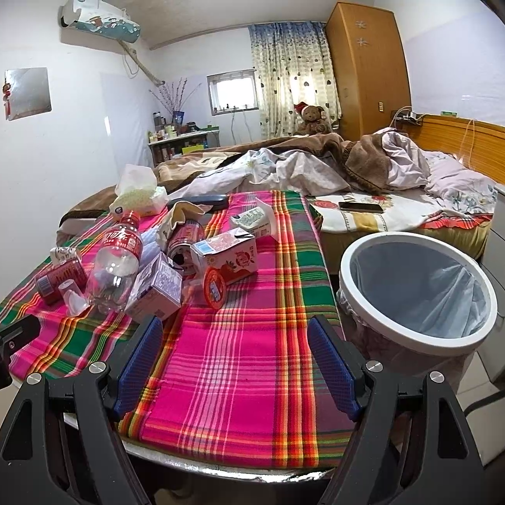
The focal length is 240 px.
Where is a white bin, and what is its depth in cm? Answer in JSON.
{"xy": [420, 293], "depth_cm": 30.5}
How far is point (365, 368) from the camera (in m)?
0.07
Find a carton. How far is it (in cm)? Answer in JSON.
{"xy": [230, 251], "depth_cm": 26.7}
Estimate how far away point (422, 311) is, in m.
0.30
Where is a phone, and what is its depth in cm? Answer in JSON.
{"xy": [345, 206], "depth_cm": 73.3}
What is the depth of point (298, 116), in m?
2.28
